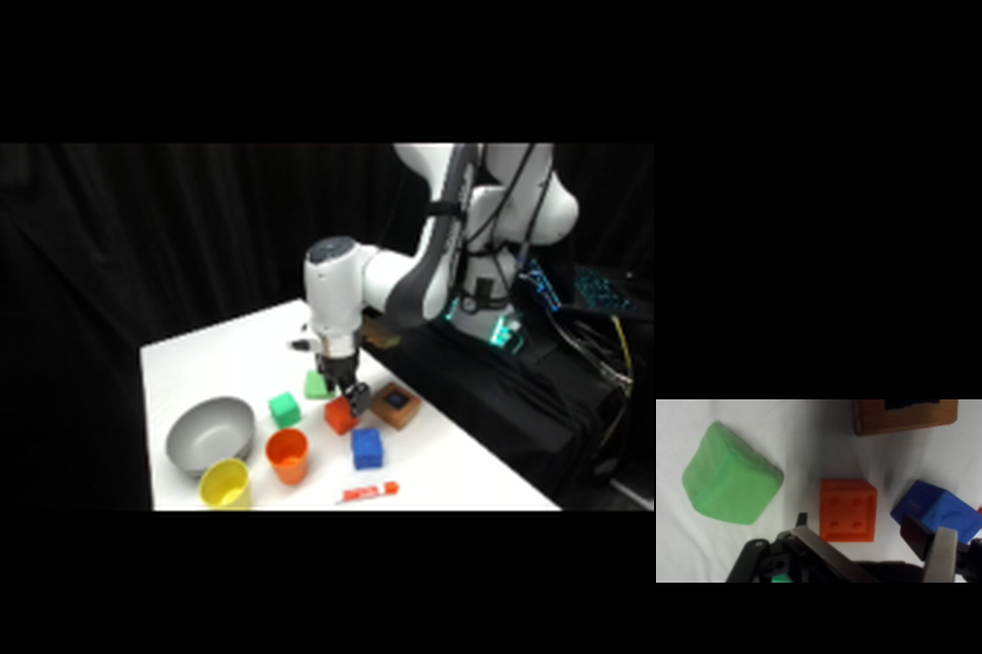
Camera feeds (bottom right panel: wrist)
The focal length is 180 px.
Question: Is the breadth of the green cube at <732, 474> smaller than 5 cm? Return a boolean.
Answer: False

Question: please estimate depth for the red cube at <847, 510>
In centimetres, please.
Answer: 17.4 cm

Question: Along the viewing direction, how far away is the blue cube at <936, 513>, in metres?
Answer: 0.173 m

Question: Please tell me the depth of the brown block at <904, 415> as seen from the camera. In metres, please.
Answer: 0.163 m

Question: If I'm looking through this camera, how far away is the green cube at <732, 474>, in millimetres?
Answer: 168 mm

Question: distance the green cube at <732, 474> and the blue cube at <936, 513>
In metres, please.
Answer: 0.202 m

